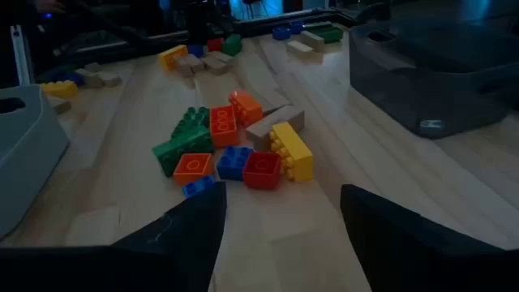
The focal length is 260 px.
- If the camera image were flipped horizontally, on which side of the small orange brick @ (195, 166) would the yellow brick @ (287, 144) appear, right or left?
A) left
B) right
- A)
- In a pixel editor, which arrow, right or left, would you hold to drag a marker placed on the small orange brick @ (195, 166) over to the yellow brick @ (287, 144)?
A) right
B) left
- A)
